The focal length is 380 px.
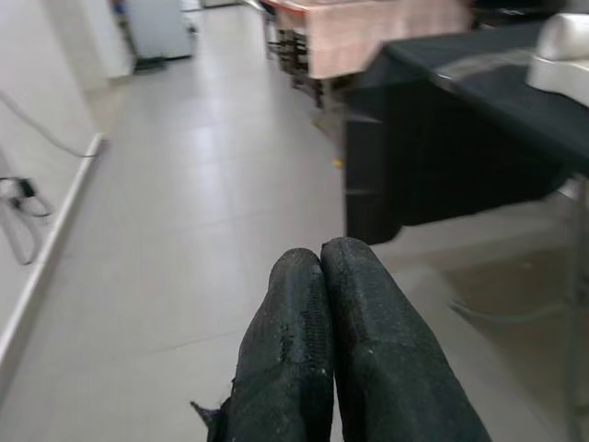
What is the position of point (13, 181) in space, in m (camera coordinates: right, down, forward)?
(-0.860, -0.111, 1.094)

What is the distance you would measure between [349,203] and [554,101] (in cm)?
50.3

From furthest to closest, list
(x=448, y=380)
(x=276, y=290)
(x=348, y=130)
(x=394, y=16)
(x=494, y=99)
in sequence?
(x=394, y=16), (x=348, y=130), (x=494, y=99), (x=276, y=290), (x=448, y=380)

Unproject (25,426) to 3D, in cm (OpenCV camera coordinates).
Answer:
(-62.0, 46.4, 82.4)

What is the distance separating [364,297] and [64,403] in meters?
1.05

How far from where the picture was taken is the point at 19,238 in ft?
3.51

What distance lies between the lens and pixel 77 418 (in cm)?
82.5

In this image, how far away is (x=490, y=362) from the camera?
82.4cm

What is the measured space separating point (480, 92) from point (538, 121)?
0.288ft

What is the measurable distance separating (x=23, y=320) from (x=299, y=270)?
122.0 centimetres

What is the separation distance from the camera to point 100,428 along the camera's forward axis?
2.640 ft

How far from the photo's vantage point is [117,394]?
0.86 metres

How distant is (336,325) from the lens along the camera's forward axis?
72 millimetres

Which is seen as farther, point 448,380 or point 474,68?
point 474,68

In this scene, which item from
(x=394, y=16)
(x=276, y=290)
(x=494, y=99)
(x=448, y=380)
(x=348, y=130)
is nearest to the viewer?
(x=448, y=380)

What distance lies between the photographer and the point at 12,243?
103.4cm

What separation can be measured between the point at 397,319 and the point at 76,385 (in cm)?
106.0

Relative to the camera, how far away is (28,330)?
1.01 metres

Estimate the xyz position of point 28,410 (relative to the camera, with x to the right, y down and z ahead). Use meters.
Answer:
(-0.633, 0.441, 0.849)

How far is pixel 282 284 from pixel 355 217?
848 mm

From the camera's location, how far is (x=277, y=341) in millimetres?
65

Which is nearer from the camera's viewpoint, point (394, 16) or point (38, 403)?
point (38, 403)

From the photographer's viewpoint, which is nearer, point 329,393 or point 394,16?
point 329,393
